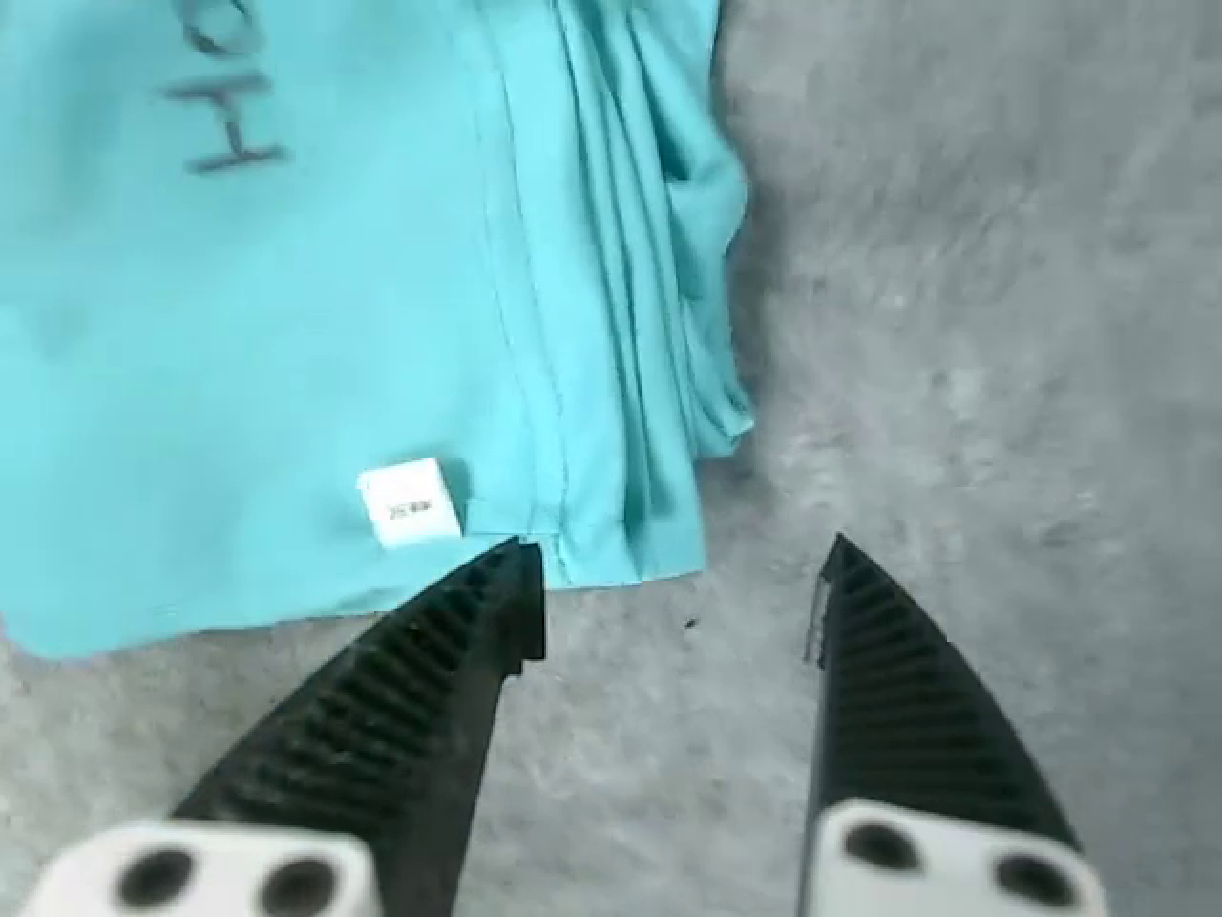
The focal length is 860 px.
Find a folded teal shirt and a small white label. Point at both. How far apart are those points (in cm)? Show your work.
Folded teal shirt: pixel (289, 285), depth ≈ 16.9 cm
Small white label: pixel (409, 507), depth ≈ 17.7 cm
Offset across the image ≈ 4.9 cm
Depth offset = 17.7 − 16.9 = 0.8 cm
Distance = √(offset across the image² + depth offset²) = √(4.9² + 0.8²) = 5.0 cm
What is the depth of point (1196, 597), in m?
0.185
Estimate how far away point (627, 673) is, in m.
0.203
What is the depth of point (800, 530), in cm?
19.0
